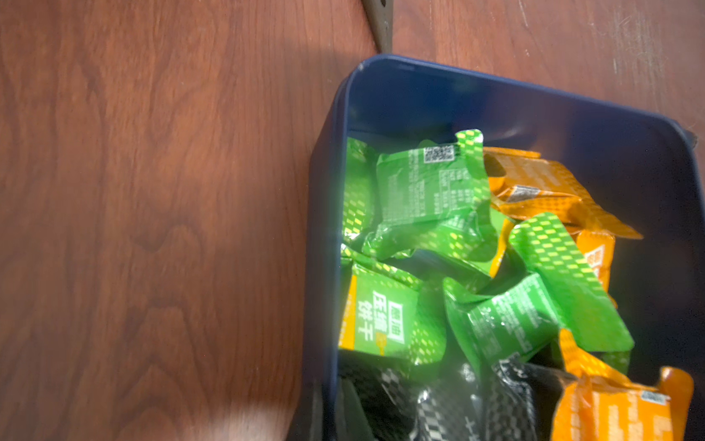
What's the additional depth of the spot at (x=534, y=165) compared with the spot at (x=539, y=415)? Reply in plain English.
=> The spot at (x=534, y=165) is farther by 6.9 cm.
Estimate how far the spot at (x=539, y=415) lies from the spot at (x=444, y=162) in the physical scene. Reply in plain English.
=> Somewhere around 10.9 cm.
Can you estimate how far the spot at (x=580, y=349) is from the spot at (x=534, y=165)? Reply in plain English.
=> Best guess: 10.3 cm.
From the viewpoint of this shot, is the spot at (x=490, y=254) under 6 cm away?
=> no
